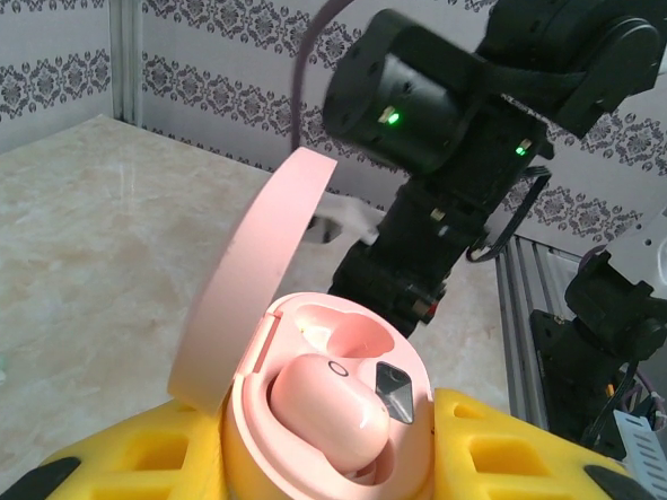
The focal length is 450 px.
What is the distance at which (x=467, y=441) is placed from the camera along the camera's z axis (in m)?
0.068

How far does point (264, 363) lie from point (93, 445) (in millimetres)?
29

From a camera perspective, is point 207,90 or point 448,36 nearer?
point 448,36

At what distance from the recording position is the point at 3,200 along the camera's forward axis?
1.697ft

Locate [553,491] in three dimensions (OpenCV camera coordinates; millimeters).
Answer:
(29, 31, 57)

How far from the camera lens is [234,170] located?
2.343ft

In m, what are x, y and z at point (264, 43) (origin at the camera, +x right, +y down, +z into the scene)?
(-0.111, -0.333, 0.713)

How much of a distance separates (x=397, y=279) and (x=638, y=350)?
29.8cm

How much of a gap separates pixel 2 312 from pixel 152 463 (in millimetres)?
422

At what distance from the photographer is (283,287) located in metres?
0.513

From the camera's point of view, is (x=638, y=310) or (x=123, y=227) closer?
(x=638, y=310)

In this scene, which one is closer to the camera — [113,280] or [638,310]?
[638,310]

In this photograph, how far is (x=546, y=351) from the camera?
20.36 inches

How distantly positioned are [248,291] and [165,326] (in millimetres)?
394

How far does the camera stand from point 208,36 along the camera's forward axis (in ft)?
2.396

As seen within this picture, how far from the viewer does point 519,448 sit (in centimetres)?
6.7

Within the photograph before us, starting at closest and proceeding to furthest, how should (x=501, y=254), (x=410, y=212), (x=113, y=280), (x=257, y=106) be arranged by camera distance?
(x=410, y=212) → (x=113, y=280) → (x=501, y=254) → (x=257, y=106)

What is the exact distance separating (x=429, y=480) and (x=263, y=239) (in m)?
0.048

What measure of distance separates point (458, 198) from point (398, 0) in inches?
19.56

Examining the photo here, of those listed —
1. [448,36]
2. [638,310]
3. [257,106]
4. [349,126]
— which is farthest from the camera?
[257,106]

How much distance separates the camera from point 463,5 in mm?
619

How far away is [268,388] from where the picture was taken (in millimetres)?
76

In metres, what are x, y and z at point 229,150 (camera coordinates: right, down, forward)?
(-0.193, -0.184, 0.823)
